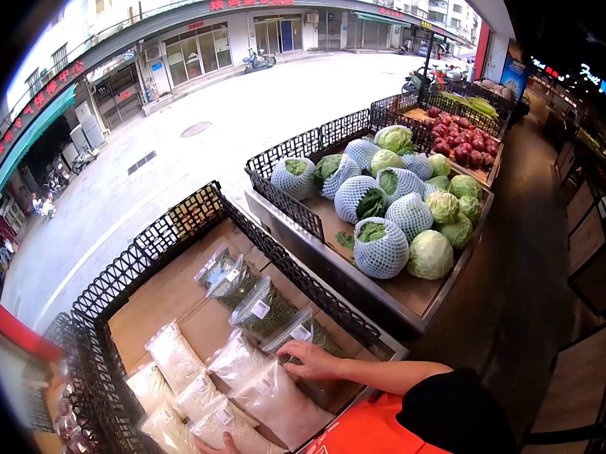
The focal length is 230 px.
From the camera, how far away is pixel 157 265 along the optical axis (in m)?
0.667

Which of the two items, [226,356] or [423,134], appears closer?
[226,356]

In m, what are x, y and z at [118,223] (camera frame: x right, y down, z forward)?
(-2.162, -0.086, 2.087)

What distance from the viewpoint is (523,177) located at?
1.571 m

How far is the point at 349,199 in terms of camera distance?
2.309 feet

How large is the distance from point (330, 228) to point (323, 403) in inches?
21.41

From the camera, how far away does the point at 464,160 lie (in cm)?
94.8

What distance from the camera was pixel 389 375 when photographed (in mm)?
321

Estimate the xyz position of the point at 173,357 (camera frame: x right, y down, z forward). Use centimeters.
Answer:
(-34.0, 32.0, 45.8)

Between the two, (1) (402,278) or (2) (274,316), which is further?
(1) (402,278)

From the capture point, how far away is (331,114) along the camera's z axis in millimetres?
3316

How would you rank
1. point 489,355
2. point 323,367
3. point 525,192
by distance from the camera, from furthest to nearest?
point 525,192 > point 489,355 > point 323,367

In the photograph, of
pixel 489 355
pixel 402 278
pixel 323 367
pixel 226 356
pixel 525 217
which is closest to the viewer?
pixel 323 367

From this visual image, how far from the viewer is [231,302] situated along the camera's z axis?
531 mm

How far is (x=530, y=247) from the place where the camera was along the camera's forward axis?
3.921ft

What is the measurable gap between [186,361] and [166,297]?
0.229 metres

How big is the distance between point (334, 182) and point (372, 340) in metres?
0.519

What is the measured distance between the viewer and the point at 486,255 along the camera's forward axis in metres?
1.237

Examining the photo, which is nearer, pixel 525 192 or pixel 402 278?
pixel 402 278

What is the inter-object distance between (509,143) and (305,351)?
9.797 ft

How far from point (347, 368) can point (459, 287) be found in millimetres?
1187

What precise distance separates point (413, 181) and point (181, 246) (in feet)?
2.721

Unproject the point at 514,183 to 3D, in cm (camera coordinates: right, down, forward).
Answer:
(207.3, -49.7, 157.4)
